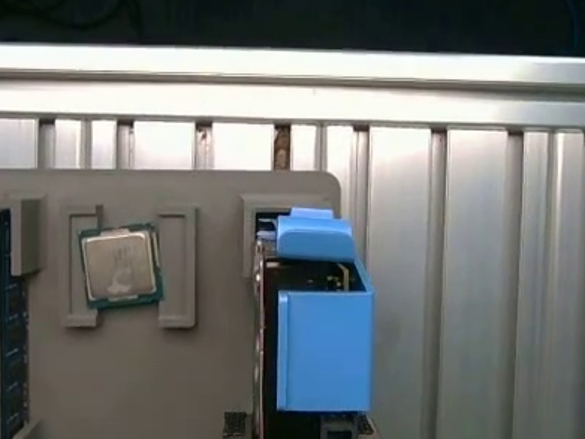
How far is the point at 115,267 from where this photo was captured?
278 millimetres

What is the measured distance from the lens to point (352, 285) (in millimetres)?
137

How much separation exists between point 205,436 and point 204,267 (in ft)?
0.280

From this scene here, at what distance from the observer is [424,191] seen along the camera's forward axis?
0.306 meters

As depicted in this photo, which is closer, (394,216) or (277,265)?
(277,265)

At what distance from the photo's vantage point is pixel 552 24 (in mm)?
1160

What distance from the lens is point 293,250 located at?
0.136 metres

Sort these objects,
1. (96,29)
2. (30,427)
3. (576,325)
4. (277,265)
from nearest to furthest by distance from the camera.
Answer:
1. (277,265)
2. (30,427)
3. (576,325)
4. (96,29)

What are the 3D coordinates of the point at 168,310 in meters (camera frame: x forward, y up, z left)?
(0.283, -0.044, 0.060)

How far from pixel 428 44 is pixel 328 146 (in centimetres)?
93.0

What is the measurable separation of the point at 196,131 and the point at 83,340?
0.392ft

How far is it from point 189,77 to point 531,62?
17.4 cm

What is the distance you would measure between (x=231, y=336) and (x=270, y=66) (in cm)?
13.6

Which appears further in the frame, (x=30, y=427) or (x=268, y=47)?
(x=268, y=47)

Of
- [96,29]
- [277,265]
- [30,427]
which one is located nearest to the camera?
[277,265]

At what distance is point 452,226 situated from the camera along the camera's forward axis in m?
0.307

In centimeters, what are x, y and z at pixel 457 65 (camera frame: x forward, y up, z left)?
(30.1, 7.8, -8.3)

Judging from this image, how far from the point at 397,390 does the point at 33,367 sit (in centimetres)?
18.5

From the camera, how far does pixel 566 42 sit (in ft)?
3.820

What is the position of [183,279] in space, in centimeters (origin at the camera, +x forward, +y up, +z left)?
(28.3, -2.9, 5.3)

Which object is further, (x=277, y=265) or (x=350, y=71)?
(x=350, y=71)

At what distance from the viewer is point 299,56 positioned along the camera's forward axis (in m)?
0.298

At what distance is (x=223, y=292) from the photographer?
293mm
